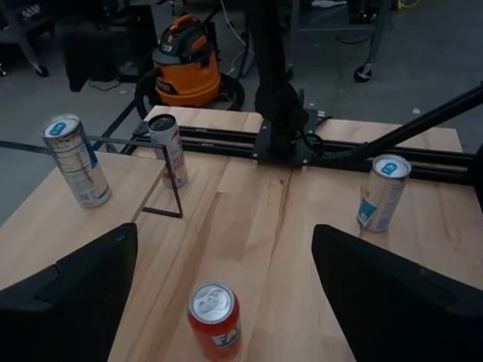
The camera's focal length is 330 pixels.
To bring the jaws onto the red can vertically in the wrist view, the gripper should travel twenty-one centimetres down.
The red can lies ahead of the gripper tips, along the gripper axis, by twenty-one centimetres.
